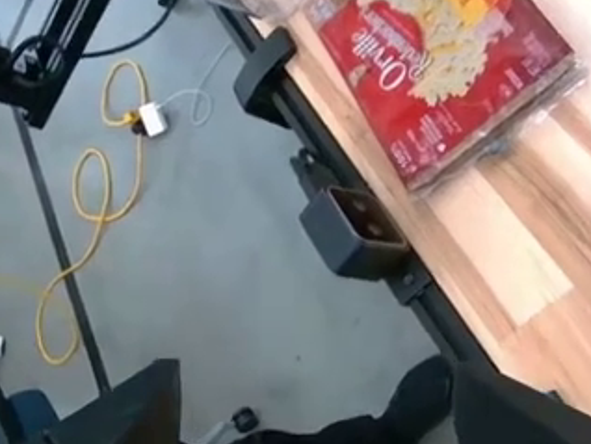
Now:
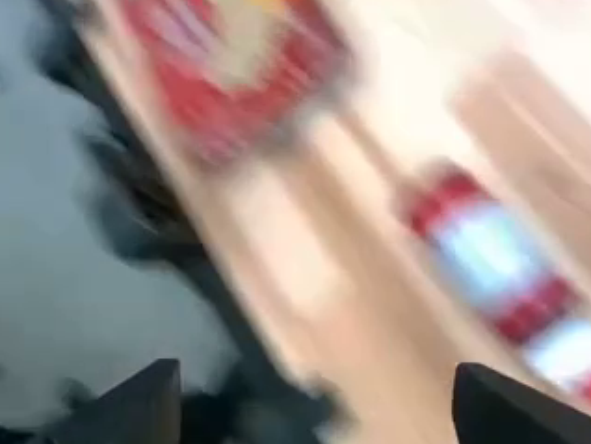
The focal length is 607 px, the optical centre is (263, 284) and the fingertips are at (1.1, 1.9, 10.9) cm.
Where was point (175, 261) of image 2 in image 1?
[386, 278]
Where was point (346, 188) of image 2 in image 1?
[575, 193]
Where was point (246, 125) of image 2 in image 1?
[456, 136]
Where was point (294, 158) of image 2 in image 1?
[513, 168]
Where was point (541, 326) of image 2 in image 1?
out of view
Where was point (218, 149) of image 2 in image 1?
[426, 163]
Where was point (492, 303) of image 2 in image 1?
out of view
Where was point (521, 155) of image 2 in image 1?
out of view
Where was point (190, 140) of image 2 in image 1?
[395, 157]
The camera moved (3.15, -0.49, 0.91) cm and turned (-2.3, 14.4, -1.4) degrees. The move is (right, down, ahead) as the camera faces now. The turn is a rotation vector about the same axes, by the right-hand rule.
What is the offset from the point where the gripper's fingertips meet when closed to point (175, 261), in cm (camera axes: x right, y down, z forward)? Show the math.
Match in image 1: (386, 278)
Lens distortion: small
Corrected for the turn = (386, 278) rotated by (2.3, -14.4, 1.4) degrees = (232, 255)
Disparity in x = 232 − 175 = 57 px
Pixels from centre = 232 − 263 = -31 px
Depth = (focal length × move right − pixels from centre × move ahead) ÷ disparity = (607 × 3.15 − (-31) × 0.91) ÷ 57 = (1912.05 − (-28.21)) ÷ 57 = 1940.26 ÷ 57 = 34.0 cm
Right of the camera = (x − centre x) × depth ÷ focal length = (175 − 263) × 34.0 ÷ 607 = -4.9 cm
Down from the camera = (y − centre y) × depth ÷ focal length = (261 − 284) × 34.0 ÷ 607 = -1.3 cm
From the fingertips = (right, down, depth) − fingertips = (-4.9, -1.3, 34.0) − (1.1, 1.9, 10.9) = (-6.0, -3.2, 23.1) cm
If I closed now, would that point be between the fingertips? no
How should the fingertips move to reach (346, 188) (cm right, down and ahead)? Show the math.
Match in image 1: (575, 193)
Lens distortion: small
Corrected for the turn = (575, 193) rotated by (2.3, -14.4, 1.4) degrees = (404, 182)
Disparity in x = 404 − 346 = 58 px
Pixels from centre = 404 − 263 = 141 px
Depth = (focal length × move right − pixels from centre × move ahead) ÷ disparity = (607 × 3.15 − 141 × 0.91) ÷ 58 = (1912.05 − 128.31) ÷ 58 = 1783.74 ÷ 58 = 30.8 cm
Right of the camera = (x − centre x) × depth ÷ focal length = (346 − 263) × 30.8 ÷ 607 = 4.2 cm
Down from the camera = (y − centre y) × depth ÷ focal length = (188 − 284) × 30.8 ÷ 607 = -4.9 cm
From the fingertips = (right, down, depth) − fingertips = (4.2, -4.9, 30.8) − (1.1, 1.9, 10.9) = (3.1, -6.8, 19.9) cm
If I closed now, would that point be between the fingertips? no
